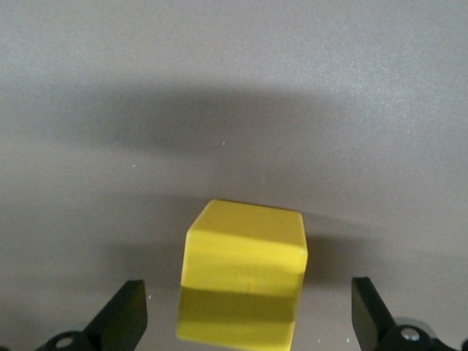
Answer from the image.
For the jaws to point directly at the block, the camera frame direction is up.
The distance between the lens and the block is 14 cm.
